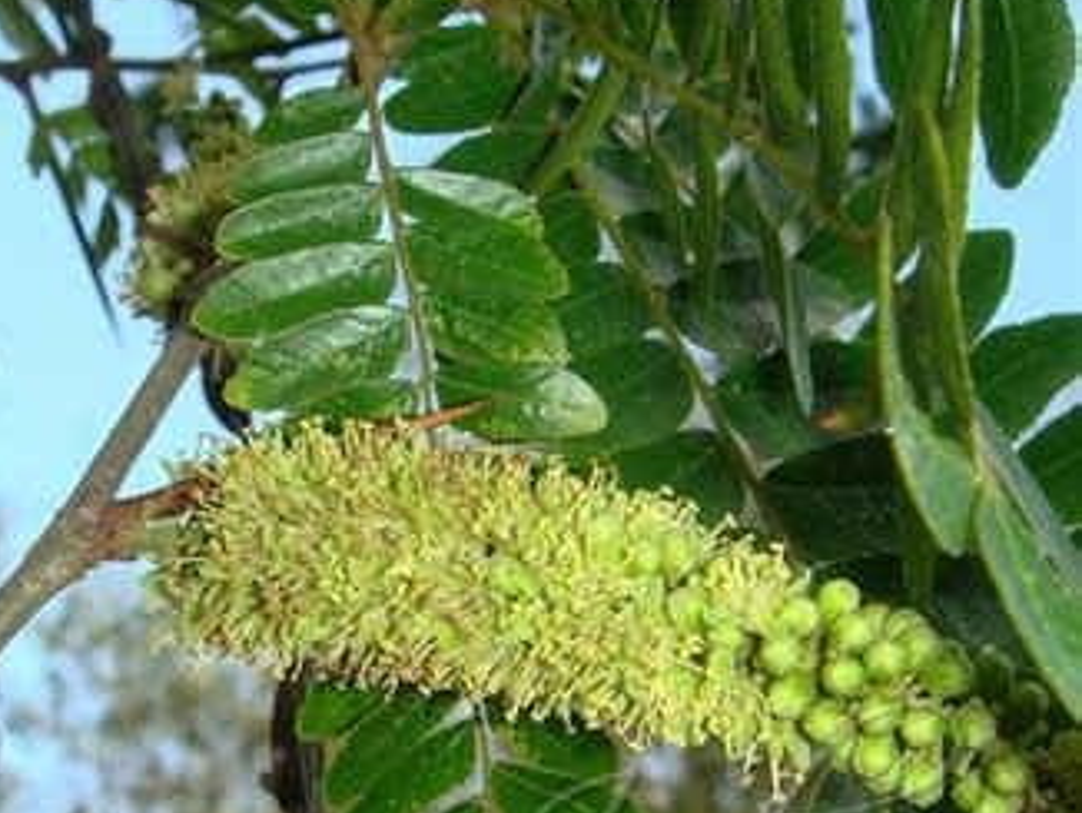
I'd like the distance from the camera to the branch at (61, 539). Measure in millimetres.
338 millimeters
Does the gap between the lens and the flower cluster at (187, 207) exceed 200 millimeters?
yes
How distant is the branch at (61, 539) from point (383, 489) (millimetres)?
36 millimeters
The green leaflet at (921, 436) is how far from the camera (millimetres)?
260 millimeters
Quick one: depth of point (479, 273) (millimetres)?
354 millimeters
is point (363, 721) closer than 600 millimeters to the camera
yes
